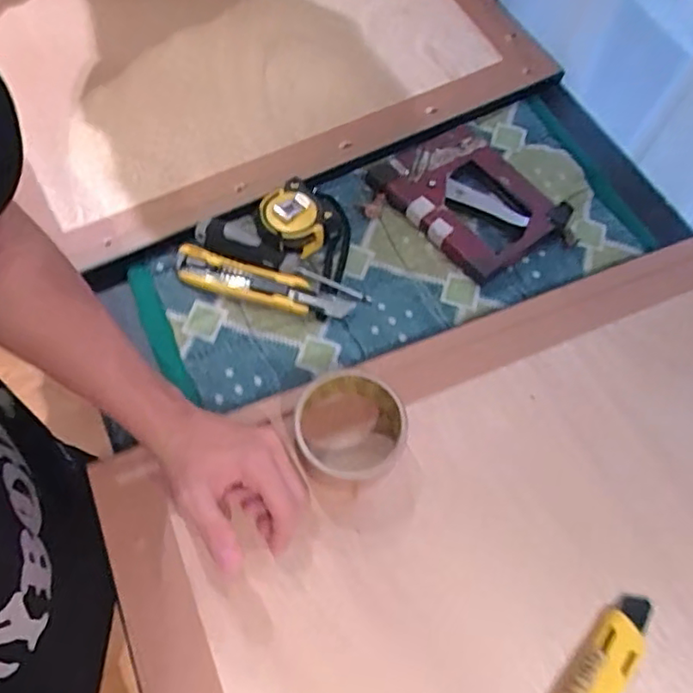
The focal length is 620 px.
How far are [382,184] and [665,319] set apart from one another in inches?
11.65

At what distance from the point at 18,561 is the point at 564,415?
409 millimetres

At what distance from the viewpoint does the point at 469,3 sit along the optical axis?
736 millimetres

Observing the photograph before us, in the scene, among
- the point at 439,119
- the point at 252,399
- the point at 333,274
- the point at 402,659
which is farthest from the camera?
the point at 439,119

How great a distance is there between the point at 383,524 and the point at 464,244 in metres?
0.265

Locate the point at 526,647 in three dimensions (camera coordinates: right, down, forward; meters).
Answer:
(0.129, 0.215, 0.444)

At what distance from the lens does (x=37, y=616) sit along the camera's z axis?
378 mm

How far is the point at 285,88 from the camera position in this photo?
2.137ft

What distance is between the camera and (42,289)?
0.364m

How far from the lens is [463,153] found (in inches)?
24.95

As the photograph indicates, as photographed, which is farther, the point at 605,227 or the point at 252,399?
the point at 605,227

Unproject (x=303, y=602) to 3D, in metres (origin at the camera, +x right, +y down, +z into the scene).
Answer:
(-0.032, 0.186, 0.452)

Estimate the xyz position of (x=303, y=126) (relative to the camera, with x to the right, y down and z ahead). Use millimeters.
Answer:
(-44, -225, 639)

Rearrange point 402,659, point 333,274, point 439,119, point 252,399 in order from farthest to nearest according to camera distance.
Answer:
point 439,119
point 333,274
point 252,399
point 402,659

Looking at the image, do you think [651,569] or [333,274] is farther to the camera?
[333,274]

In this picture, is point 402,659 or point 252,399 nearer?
point 402,659

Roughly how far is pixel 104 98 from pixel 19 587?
0.490 metres

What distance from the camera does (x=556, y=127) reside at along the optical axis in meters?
0.667

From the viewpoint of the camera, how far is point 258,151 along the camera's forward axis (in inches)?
24.74

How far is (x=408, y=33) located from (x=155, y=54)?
278 mm

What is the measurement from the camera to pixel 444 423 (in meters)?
0.510

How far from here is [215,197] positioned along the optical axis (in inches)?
23.92

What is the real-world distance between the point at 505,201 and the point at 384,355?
0.210m
